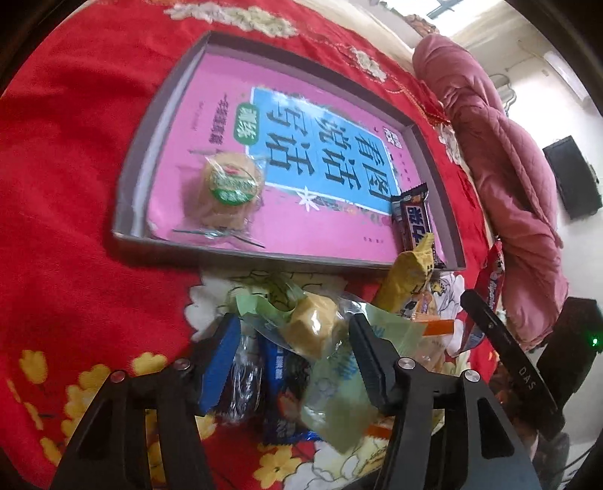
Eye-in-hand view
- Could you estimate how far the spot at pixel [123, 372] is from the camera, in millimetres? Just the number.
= 61
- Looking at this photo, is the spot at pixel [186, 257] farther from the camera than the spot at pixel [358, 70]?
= No
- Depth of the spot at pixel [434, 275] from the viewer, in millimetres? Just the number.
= 198
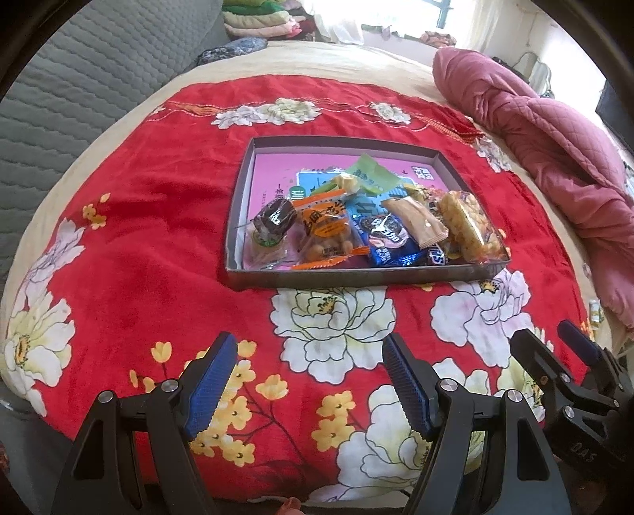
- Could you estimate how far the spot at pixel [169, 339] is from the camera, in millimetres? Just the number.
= 170
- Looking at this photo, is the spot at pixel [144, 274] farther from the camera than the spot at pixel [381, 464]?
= Yes
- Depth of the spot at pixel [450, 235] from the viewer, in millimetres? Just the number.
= 232
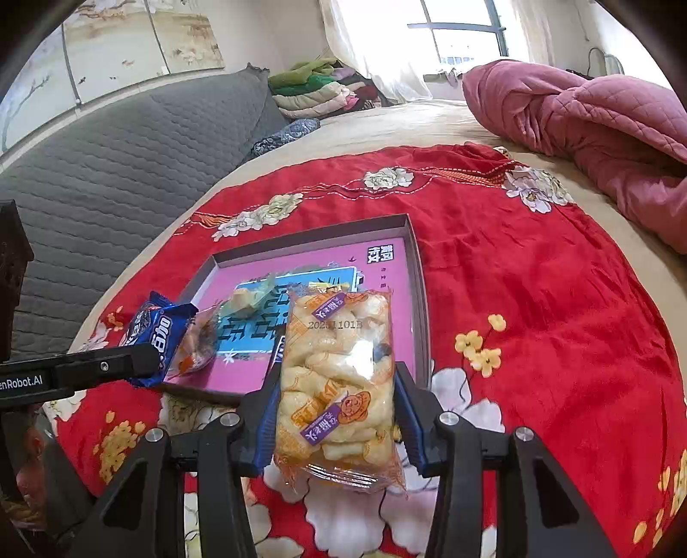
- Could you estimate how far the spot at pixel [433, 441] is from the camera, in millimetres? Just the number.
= 70
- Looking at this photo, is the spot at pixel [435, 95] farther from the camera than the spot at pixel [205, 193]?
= Yes
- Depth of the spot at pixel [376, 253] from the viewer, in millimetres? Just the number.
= 307
